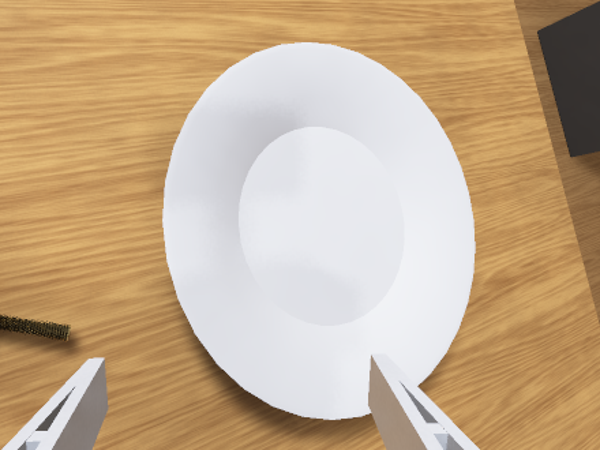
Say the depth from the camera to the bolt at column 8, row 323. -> 0.149 m
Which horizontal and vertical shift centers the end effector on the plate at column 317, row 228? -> 0.037 m to the right, 0.011 m up
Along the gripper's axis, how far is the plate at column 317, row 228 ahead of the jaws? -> 0.103 m
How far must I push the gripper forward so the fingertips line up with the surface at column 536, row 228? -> 0.173 m
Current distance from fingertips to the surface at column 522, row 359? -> 0.229 m
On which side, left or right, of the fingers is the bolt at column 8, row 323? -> left
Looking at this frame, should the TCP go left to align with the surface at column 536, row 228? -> no
